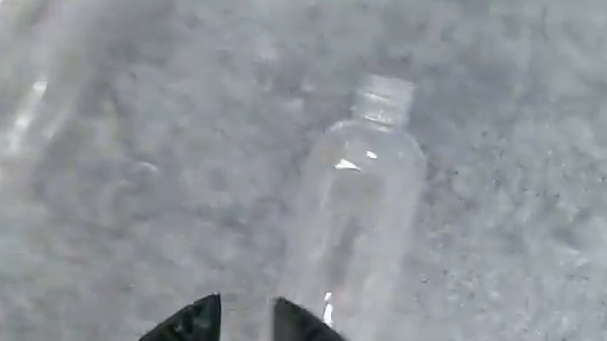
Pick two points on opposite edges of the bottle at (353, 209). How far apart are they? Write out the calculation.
Physical span: about 5.0 cm
Edge pixels: (296, 195), (411, 224)
Span in the image = sqrt((411 - 296)^2 + (224 - 195)^2) = 119 px
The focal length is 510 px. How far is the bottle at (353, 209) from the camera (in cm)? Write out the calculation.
Distance from the camera = focal length * physical span / span in the image = 510 * 5.0 / 119 = 21.4 cm
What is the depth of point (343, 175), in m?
0.202
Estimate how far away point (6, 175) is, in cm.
18.2
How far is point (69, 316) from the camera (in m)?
0.197
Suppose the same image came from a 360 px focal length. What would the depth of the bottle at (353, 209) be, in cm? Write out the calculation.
Distance from the camera = focal length * physical span / span in the image = 360 * 5.0 / 119 = 15.1 cm
